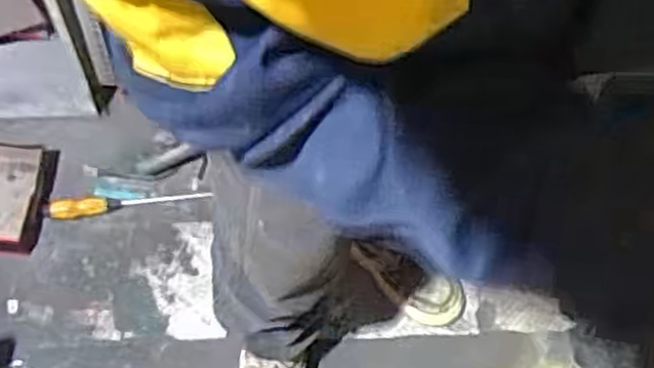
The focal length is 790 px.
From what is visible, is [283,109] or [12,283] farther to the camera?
[12,283]

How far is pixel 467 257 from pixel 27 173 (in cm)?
128.7

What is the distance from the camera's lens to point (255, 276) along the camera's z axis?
32.57 inches

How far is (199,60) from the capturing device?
376 mm

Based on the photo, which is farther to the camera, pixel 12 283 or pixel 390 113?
pixel 12 283

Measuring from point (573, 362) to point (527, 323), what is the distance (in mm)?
98

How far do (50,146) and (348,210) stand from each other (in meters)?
1.271

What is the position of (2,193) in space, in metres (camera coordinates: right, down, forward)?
(-0.613, 0.017, 1.464)

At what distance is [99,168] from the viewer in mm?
1478

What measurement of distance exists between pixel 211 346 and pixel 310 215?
61.6 cm

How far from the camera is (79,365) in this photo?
1.314 metres

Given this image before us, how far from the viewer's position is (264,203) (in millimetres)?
756

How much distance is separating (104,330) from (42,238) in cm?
22.0

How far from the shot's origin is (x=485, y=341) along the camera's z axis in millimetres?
1346

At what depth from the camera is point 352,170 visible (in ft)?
1.220

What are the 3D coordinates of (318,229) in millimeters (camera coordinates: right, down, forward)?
(-9, 46, 799)

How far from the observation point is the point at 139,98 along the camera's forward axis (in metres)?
0.398

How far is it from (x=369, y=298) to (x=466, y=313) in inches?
6.70

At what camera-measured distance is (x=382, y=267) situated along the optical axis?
4.481 ft

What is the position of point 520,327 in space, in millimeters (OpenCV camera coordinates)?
(333, 249, 1363)
